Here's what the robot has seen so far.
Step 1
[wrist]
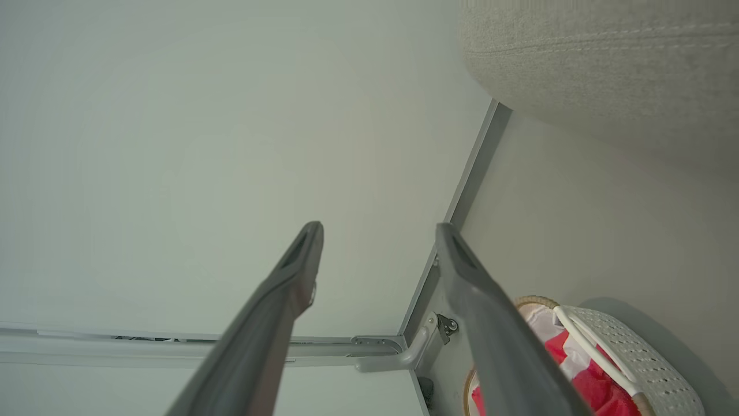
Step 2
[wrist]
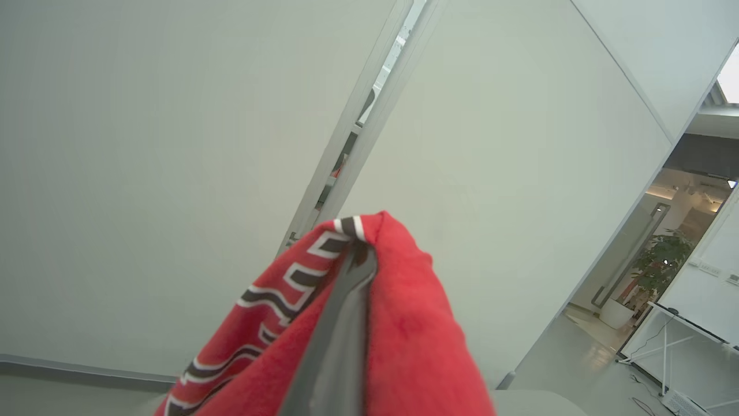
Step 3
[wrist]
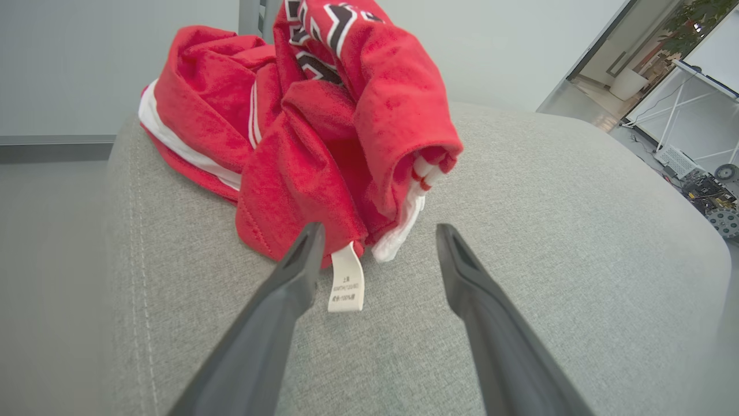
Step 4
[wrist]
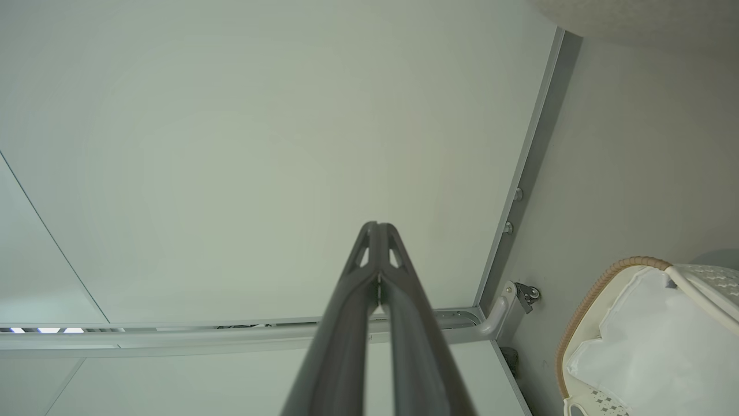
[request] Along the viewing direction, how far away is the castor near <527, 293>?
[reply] ~71.5 cm
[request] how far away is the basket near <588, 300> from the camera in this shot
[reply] ~40.4 cm
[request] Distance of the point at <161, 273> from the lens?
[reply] ~75.0 cm
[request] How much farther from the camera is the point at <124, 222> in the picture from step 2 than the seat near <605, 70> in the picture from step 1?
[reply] 32.4 cm
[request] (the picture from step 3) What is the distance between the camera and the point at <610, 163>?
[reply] ~52.9 cm
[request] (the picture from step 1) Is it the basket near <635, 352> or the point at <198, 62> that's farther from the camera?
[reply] the point at <198, 62>
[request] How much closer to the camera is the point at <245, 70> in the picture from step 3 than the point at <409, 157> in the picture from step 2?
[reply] 44.9 cm
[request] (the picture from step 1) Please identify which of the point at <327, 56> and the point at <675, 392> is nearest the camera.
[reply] the point at <675, 392>
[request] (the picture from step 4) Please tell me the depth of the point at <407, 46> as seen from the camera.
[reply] ~54.6 cm
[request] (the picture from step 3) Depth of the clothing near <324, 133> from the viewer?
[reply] ~14.6 cm
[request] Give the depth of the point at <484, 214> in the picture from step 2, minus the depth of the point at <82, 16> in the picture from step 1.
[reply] 31.0 cm
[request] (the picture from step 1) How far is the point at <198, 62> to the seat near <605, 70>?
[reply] ~61.9 cm
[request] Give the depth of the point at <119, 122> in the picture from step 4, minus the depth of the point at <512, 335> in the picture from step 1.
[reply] 49.2 cm
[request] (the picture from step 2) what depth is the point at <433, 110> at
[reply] ~60.9 cm
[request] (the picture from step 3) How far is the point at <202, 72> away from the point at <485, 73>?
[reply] ~83.1 cm
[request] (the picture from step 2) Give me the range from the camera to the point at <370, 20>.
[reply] ~50.7 cm
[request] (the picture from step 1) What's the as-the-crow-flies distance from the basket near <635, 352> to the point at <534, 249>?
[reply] ~27.9 cm
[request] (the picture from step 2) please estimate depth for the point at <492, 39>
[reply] ~58.7 cm
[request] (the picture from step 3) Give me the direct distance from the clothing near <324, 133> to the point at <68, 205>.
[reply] ~62.0 cm
